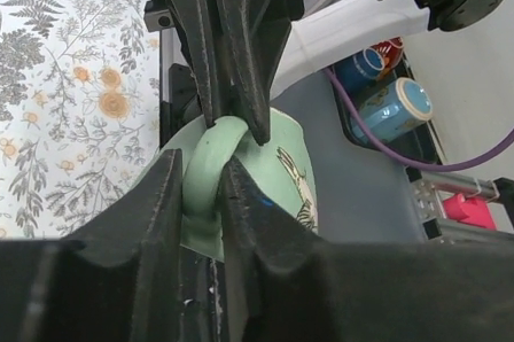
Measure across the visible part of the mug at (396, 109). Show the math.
True size ≈ 7.9 cm
Endpoints: (383, 89), (409, 129)
Size in pixels = √((409 - 383)² + (129 - 89)²) = 48 px
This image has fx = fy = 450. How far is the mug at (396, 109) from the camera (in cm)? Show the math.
Depth = focal length · true size / size in pixels = 450 · 7.9 / 48 = 74.1 cm
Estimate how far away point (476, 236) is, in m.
0.793
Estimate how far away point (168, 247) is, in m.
0.083
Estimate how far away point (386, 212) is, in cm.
74.5
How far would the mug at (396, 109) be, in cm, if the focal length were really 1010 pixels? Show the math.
Depth = focal length · true size / size in pixels = 1010 · 7.9 / 48 = 166.2 cm
